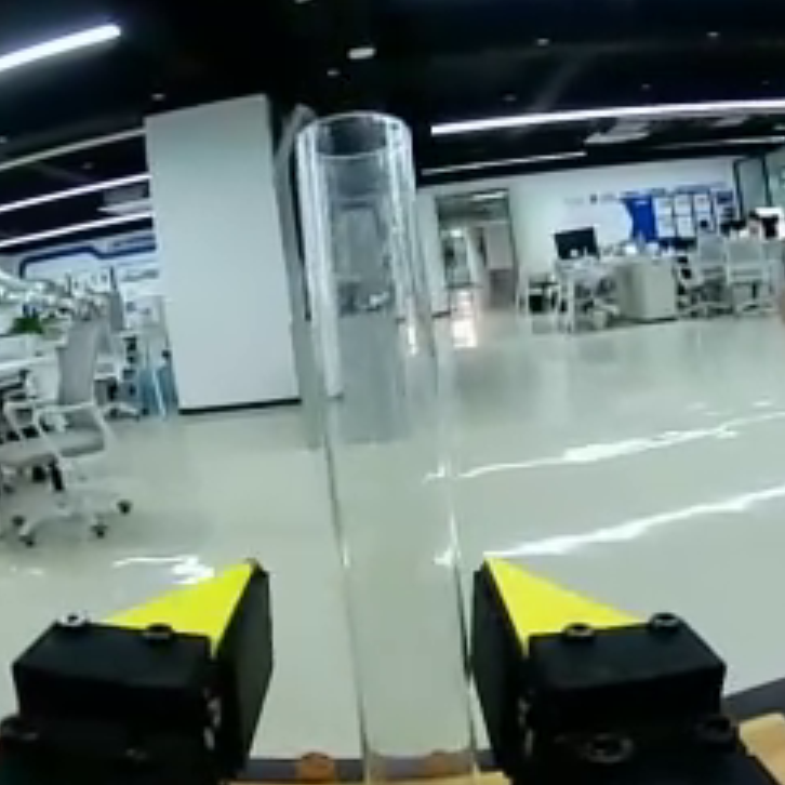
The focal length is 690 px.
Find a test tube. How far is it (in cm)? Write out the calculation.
Position in the image: (381, 475)
Edge pixels: (333, 501), (449, 488)
Size in the image = sqrt((449 - 333)^2 + (501 - 488)^2) = 117 px
Real size: about 1.7 cm
Depth = focal length * real size / size in the image = 690 * 1.7 / 117 = 10.0 cm
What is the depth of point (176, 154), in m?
4.91
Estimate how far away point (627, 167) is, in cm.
555.7
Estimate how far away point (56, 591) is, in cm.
214.0
